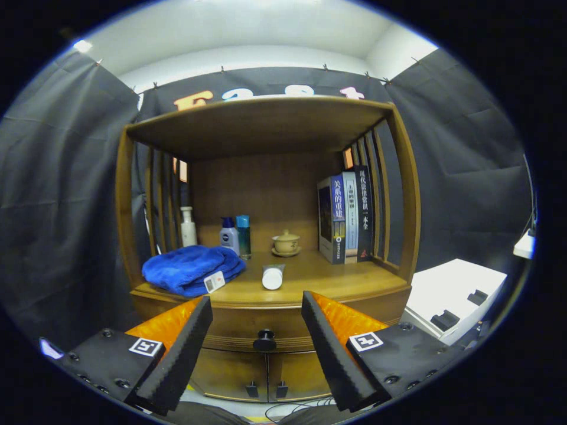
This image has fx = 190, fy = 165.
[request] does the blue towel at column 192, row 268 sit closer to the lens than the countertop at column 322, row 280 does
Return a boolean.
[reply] True
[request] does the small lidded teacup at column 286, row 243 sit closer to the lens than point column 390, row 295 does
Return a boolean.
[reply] False
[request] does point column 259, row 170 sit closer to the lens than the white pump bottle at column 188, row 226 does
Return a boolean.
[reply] False
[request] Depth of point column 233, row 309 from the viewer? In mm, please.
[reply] 282
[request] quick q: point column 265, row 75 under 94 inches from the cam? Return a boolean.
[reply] True
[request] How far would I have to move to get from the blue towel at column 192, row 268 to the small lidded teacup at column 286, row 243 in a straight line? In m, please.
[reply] 0.325
